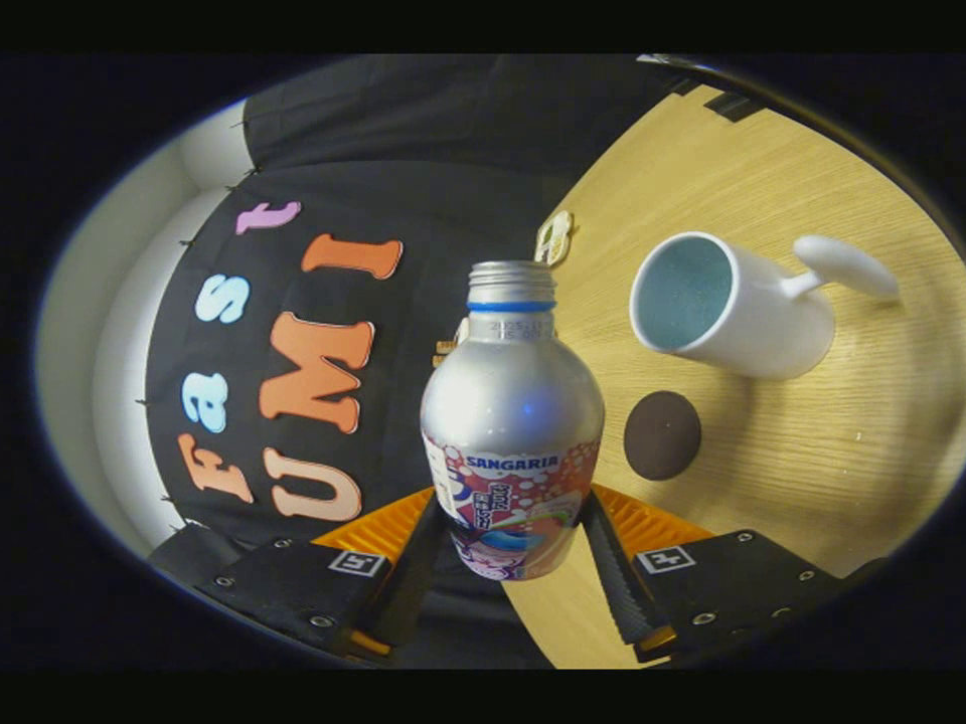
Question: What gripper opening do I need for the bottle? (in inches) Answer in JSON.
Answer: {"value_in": 2.3}

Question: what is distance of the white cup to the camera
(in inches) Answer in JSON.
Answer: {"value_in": 3.8}

